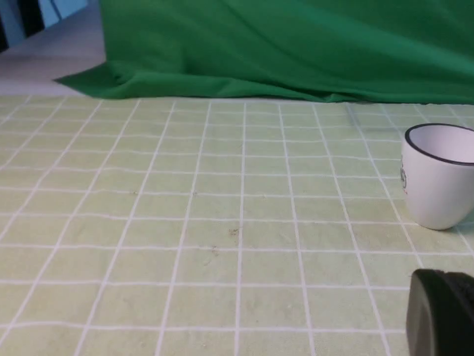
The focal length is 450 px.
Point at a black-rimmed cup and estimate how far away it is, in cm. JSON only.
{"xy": [445, 182], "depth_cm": 34.9}
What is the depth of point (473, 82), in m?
0.634
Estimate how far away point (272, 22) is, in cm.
59.4
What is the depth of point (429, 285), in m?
0.090
